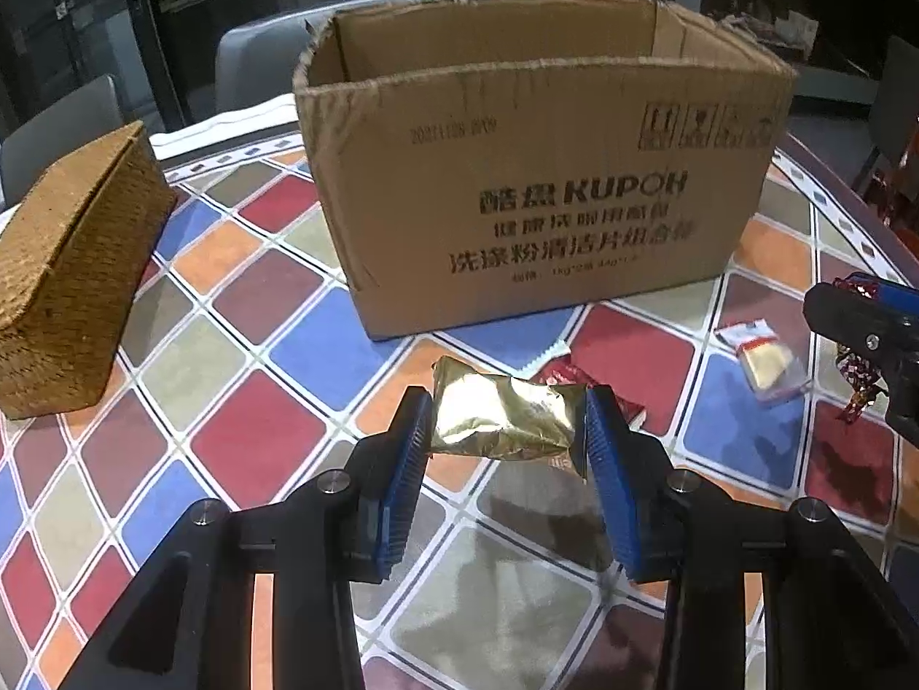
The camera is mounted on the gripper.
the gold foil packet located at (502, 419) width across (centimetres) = 2.2
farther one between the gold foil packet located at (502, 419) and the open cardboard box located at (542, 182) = open cardboard box
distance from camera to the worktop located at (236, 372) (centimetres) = 23.0
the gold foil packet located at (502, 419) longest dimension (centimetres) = 3.7
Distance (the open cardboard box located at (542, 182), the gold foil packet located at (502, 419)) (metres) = 0.111
